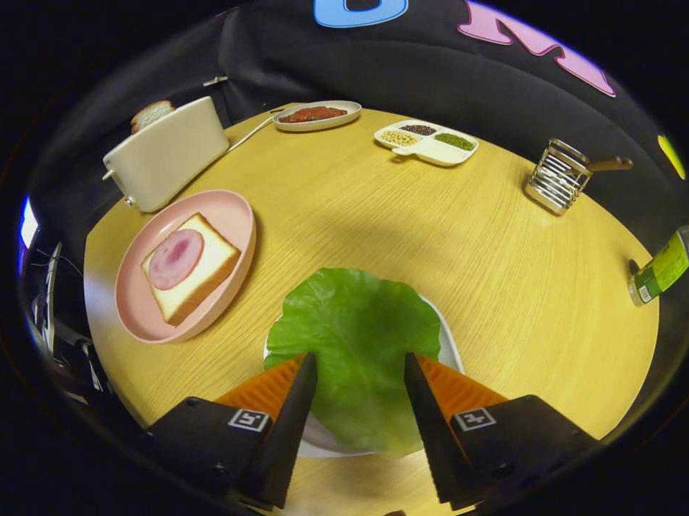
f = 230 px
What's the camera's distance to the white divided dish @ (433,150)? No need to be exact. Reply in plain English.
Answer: The camera sees the white divided dish @ (433,150) at a depth of 31 cm.
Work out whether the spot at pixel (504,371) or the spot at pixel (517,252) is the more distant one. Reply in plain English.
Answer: For the spot at pixel (504,371) versus the spot at pixel (517,252), the deeper object is the spot at pixel (517,252).
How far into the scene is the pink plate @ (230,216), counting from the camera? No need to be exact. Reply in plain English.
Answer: Along the camera's viewing axis, the pink plate @ (230,216) is 25 cm out.
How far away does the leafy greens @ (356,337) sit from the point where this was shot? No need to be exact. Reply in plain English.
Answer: The distance from the camera to the leafy greens @ (356,337) comes out to 15 cm.
